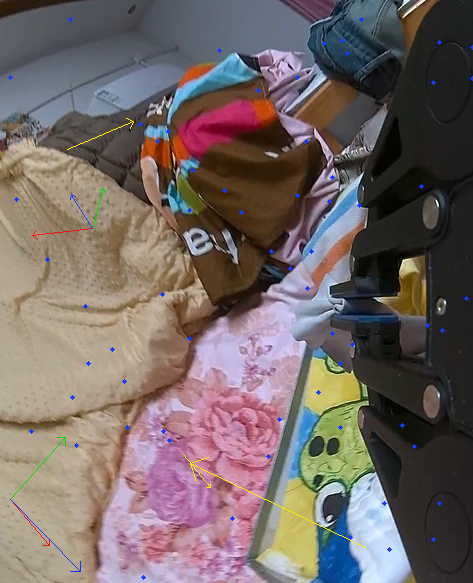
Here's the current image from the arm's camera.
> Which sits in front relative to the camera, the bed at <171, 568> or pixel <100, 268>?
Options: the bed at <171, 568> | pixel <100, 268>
the bed at <171, 568>
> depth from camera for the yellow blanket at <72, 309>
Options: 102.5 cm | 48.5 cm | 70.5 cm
70.5 cm
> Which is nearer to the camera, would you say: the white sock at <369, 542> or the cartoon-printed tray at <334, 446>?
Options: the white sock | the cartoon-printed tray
the white sock
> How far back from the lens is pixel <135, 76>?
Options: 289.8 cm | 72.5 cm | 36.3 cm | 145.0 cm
145.0 cm
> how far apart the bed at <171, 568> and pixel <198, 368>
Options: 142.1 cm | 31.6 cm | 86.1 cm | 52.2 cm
31.6 cm
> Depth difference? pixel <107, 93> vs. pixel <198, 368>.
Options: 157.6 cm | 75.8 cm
75.8 cm
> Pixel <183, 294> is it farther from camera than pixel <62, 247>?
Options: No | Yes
No
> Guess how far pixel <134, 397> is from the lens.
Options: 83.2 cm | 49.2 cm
49.2 cm
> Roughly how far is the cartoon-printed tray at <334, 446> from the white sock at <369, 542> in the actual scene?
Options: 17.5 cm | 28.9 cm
17.5 cm
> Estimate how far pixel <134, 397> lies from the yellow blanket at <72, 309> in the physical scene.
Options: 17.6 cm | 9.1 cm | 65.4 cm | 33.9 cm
33.9 cm
